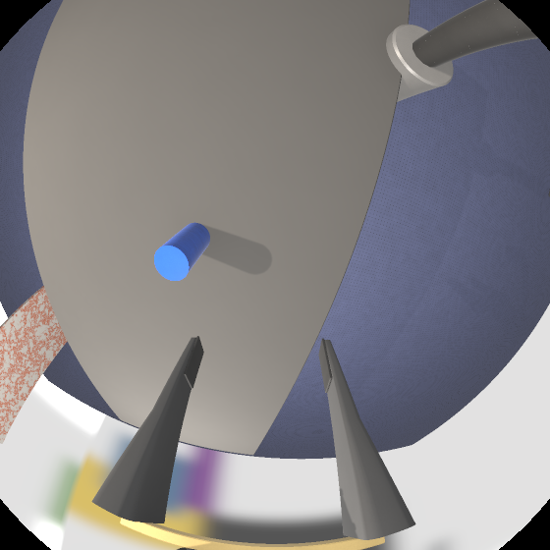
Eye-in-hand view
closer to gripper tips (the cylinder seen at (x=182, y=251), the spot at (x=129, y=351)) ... The cylinder seen at (x=182, y=251)
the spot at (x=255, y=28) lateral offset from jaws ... 1.2 cm left
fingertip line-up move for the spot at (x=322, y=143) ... 5.9 cm right; 13.0 cm up
